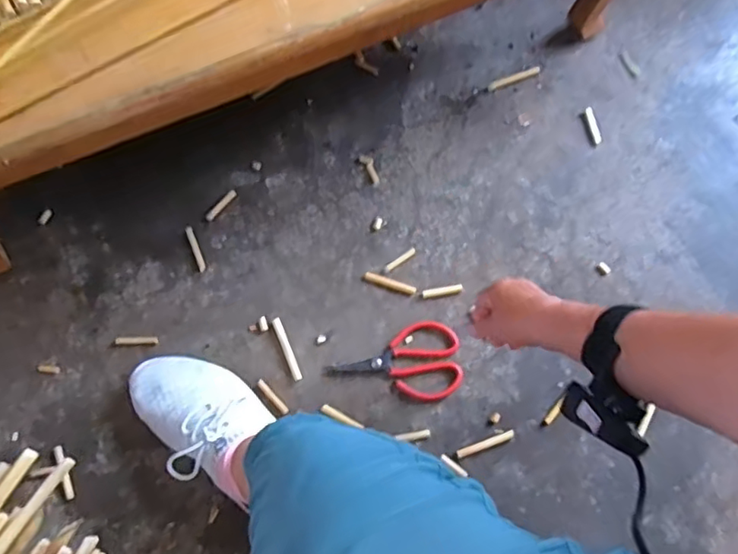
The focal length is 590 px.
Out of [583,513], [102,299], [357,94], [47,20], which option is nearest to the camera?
[47,20]

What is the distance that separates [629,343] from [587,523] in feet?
1.15

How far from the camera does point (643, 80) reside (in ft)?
2.77

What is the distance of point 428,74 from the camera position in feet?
2.79

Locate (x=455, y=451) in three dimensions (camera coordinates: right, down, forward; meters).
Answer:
(0.102, 0.205, 0.686)

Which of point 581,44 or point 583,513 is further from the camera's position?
point 581,44

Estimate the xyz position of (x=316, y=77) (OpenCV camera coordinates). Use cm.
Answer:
(-7.3, -28.0, 83.6)

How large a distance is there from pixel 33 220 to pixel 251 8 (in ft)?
1.32

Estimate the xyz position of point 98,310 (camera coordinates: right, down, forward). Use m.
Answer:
(-0.326, 0.041, 0.727)

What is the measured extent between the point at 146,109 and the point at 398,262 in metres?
0.35

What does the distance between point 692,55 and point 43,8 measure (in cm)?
83.7

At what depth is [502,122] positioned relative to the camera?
0.82 m

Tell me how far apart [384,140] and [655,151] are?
0.38 m

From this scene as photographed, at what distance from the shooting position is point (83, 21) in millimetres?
550

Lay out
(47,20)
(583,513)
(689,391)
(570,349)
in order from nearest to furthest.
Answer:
(689,391) < (570,349) < (47,20) < (583,513)

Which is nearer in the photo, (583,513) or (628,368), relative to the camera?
(628,368)

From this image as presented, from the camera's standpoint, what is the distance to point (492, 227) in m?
0.78

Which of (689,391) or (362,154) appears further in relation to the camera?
(362,154)

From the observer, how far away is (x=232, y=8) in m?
0.57

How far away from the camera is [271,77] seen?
0.57 metres

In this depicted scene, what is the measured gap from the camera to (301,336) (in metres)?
0.72

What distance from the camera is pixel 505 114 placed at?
83.0 cm

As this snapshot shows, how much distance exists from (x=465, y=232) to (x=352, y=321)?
19.2cm
